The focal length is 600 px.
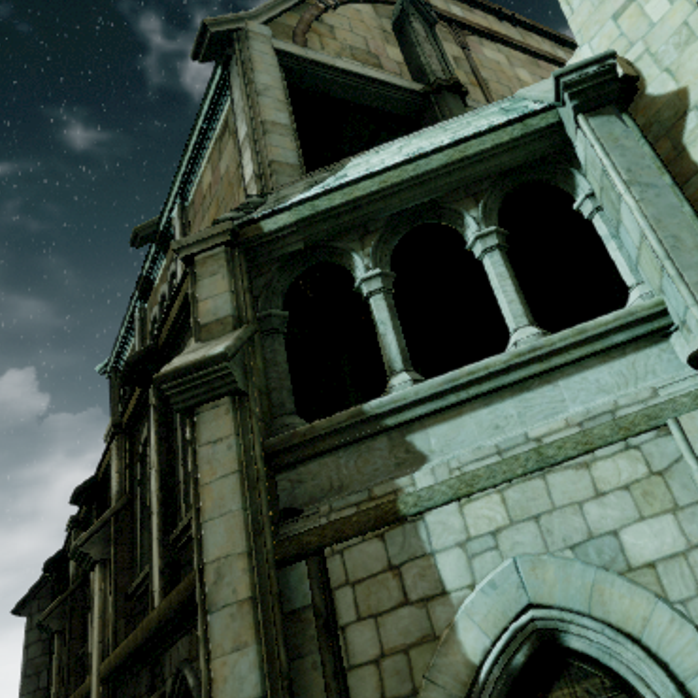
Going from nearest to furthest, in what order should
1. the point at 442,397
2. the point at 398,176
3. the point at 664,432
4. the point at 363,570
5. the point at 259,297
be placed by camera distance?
the point at 664,432 → the point at 363,570 → the point at 442,397 → the point at 398,176 → the point at 259,297

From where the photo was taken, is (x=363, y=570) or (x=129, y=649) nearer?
(x=363, y=570)

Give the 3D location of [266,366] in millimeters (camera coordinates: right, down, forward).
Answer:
(-866, 140, 6979)

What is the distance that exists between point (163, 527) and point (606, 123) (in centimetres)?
698

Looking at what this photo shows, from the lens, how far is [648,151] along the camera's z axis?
213 inches

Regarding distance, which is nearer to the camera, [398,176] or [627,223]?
[627,223]

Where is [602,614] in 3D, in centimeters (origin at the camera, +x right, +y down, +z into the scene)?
(194, 197, 473)

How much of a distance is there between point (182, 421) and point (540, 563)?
494cm

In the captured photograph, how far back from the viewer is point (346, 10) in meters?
13.3

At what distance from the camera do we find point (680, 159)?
18.4 feet

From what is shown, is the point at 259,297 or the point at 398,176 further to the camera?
the point at 259,297

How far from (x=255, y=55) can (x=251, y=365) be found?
6845 mm

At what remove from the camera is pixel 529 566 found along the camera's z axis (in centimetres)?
502

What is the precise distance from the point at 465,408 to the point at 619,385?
1463mm

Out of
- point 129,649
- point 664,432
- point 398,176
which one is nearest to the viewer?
point 664,432

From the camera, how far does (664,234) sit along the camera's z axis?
16.7 ft

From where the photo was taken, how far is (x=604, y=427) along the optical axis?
5.15m

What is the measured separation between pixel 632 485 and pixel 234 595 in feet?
11.0

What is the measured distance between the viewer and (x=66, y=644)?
14.0 metres

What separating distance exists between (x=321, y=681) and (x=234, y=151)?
8.63 meters

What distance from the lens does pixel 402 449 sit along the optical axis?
596 centimetres

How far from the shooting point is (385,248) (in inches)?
278

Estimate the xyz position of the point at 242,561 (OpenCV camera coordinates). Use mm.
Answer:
(-831, 1687, 5549)
